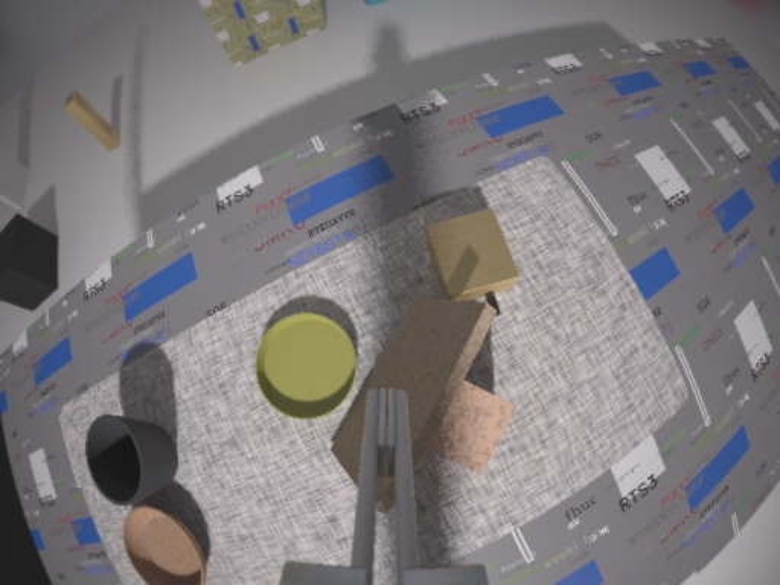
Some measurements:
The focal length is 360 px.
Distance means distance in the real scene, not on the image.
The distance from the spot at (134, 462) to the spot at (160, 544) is 3.8 inches.
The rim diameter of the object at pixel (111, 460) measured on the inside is 3.2 inches.
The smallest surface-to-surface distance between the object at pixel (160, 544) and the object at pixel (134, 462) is 0.5 inches.
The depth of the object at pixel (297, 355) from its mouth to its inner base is 0.5 inches.
